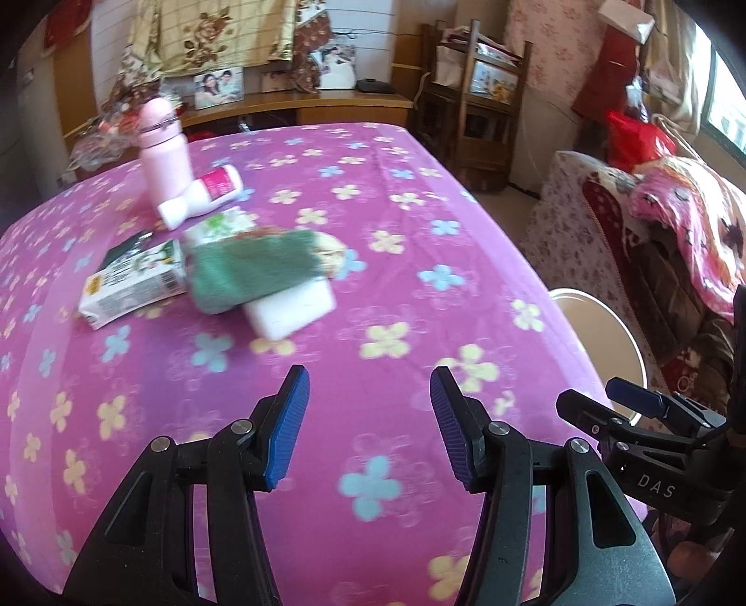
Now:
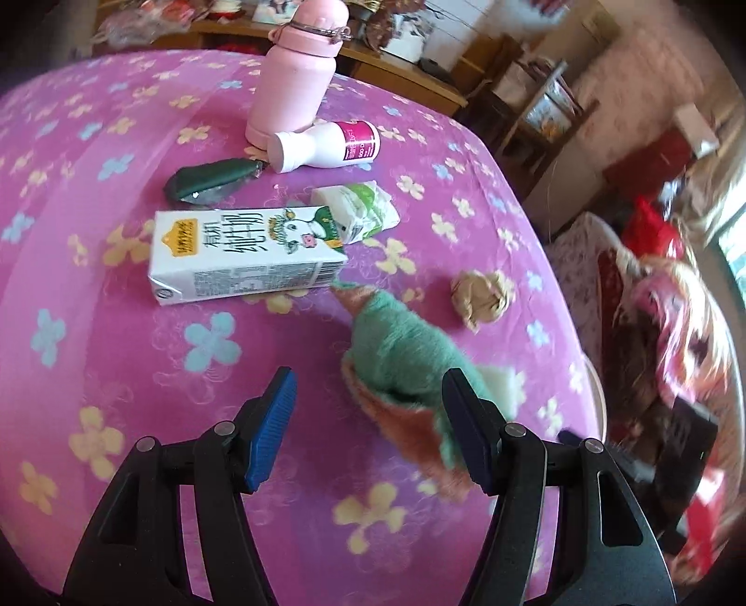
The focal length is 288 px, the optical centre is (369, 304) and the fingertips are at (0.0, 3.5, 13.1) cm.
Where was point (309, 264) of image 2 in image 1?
[151, 278]
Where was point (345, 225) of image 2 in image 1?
[190, 246]
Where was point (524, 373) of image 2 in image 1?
[406, 322]
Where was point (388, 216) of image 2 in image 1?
[237, 227]
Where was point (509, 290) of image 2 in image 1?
[392, 244]
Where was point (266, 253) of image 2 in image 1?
[129, 279]
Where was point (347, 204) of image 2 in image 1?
[198, 232]
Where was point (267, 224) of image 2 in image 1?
[134, 263]
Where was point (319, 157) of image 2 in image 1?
[192, 208]
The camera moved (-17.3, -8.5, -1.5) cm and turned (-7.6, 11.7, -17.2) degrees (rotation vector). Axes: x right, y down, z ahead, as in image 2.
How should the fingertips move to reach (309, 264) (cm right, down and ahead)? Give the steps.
In image 1: (151, 278)
Lens distortion: too large to triangulate
Depth ~ 16.5 cm
Right of the camera = (x - centre x) * depth / focal length = (309 - 369) * 16.5 / 288 = -3.4 cm
Down from the camera = (y - centre y) * depth / focal length = (264 - 304) * 16.5 / 288 = -2.3 cm
Offset = (right, down, depth) - fingertips = (-3.4, -2.3, 16.5) - (0.0, 3.5, 13.1) = (-3.4, -5.8, 3.4) cm
Between the fingers? no
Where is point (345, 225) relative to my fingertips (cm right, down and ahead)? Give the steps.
In image 1: (190, 246)
Lens distortion: too large to triangulate
Depth ~ 21.3 cm
Right of the camera ~ -1.8 cm
Down from the camera ~ -6.1 cm
Offset = (right, down, depth) - fingertips = (-1.8, -6.1, 21.3) - (0.0, 3.5, 13.1) = (-1.8, -9.6, 8.2) cm
Between the fingers? no
